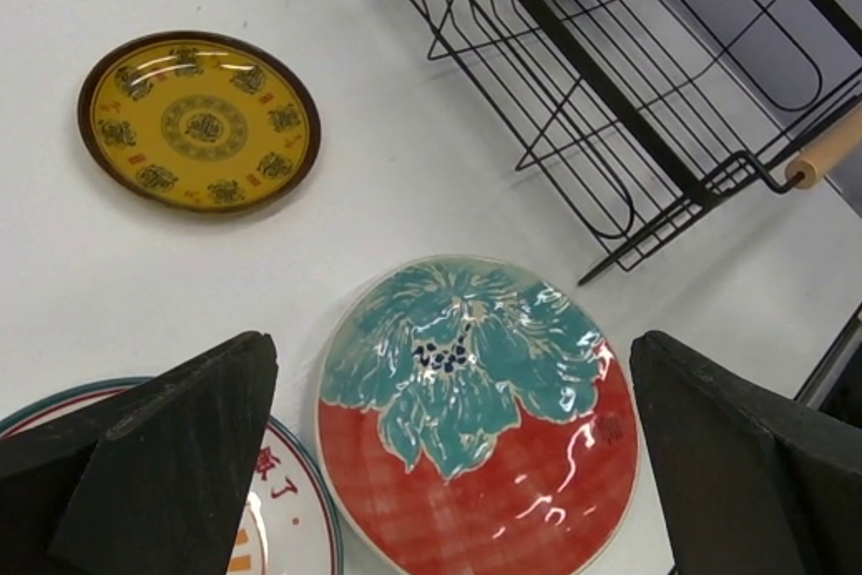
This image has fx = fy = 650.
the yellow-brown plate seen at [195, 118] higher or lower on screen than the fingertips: Higher.
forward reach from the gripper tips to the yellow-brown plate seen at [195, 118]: 0.28 meters.
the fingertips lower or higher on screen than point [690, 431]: Higher.
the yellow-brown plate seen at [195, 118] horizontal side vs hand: Left.
